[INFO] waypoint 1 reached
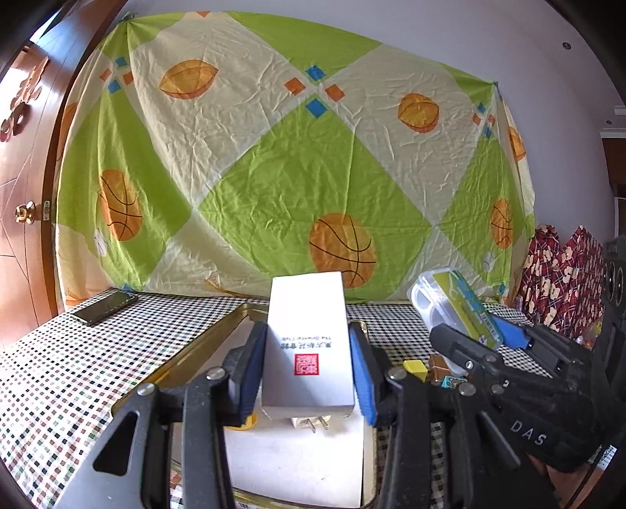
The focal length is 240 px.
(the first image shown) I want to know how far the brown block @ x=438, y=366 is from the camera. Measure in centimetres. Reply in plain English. I'd say 28.1 centimetres.
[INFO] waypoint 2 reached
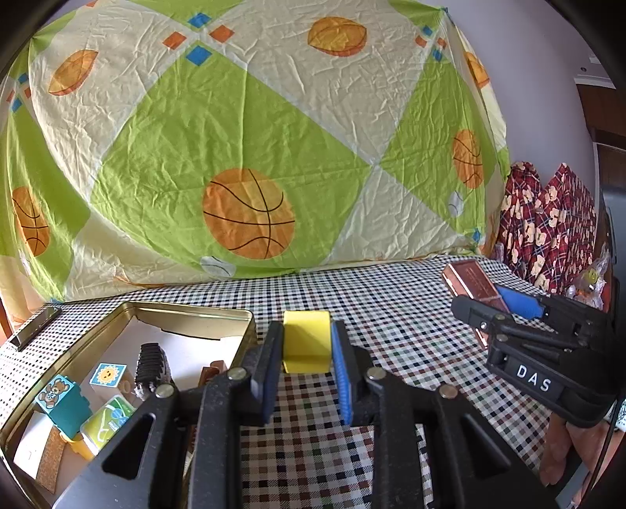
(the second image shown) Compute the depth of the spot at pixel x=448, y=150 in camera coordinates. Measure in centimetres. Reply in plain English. The camera is 45.0 centimetres from the spot at pixel x=448, y=150.
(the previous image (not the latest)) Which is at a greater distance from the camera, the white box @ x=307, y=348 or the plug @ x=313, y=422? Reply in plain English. I'd go with the plug.
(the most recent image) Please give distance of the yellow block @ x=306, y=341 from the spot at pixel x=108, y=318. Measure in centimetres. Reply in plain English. Close to 27.2 centimetres.
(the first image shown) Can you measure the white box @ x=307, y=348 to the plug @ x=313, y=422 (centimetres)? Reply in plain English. approx 14.0 centimetres
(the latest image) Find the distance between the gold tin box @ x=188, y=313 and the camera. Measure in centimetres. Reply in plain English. Roughly 26.0 centimetres.
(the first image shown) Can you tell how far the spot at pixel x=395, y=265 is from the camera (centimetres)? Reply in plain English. Roughly 53.2 centimetres from the viewpoint.
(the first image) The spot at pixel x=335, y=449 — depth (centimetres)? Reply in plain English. Maybe 16.4 centimetres.
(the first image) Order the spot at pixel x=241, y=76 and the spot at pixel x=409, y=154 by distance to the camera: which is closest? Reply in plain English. That would be the spot at pixel x=241, y=76.
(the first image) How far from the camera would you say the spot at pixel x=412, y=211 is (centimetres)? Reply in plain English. The spot at pixel x=412, y=211 sits about 51.2 centimetres away.
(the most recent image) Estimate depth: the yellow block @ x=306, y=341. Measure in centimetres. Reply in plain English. Roughly 12.0 centimetres.
